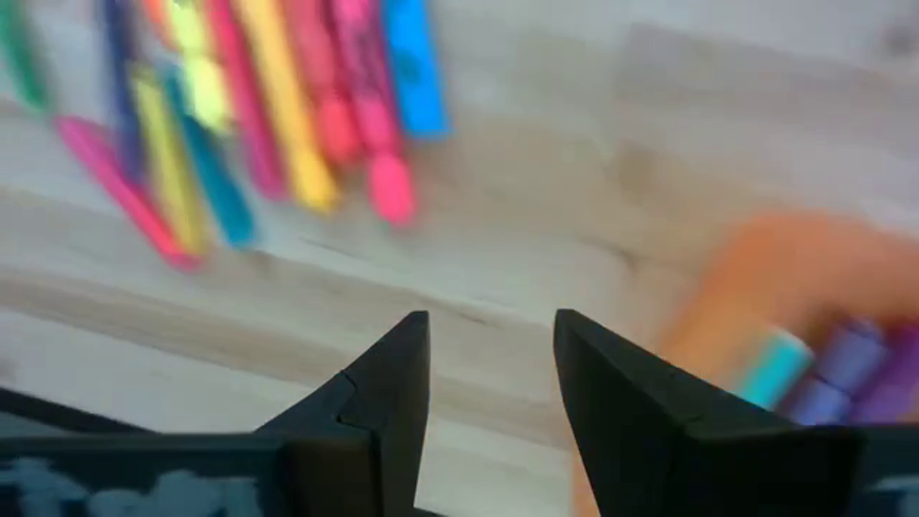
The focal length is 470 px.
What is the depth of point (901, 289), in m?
0.192
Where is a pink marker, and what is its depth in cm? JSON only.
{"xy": [362, 38], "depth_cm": 17.7}
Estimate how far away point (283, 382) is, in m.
0.260
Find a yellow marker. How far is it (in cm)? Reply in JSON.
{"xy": [289, 115], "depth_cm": 19.1}
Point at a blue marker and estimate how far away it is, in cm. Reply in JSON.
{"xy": [412, 56], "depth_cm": 17.6}
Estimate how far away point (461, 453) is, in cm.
25.7
